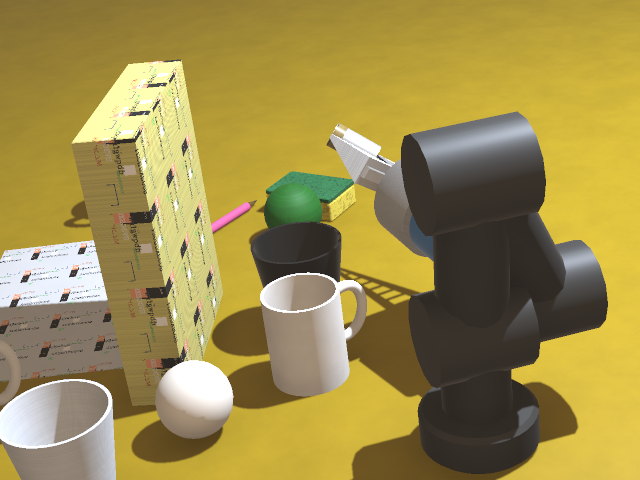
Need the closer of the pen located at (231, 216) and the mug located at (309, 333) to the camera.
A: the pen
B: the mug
B

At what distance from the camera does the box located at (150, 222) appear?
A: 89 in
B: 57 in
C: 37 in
C

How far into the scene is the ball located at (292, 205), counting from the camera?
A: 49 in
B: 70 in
A

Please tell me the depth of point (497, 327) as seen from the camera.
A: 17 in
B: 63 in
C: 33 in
C

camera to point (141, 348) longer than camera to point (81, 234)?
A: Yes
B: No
B

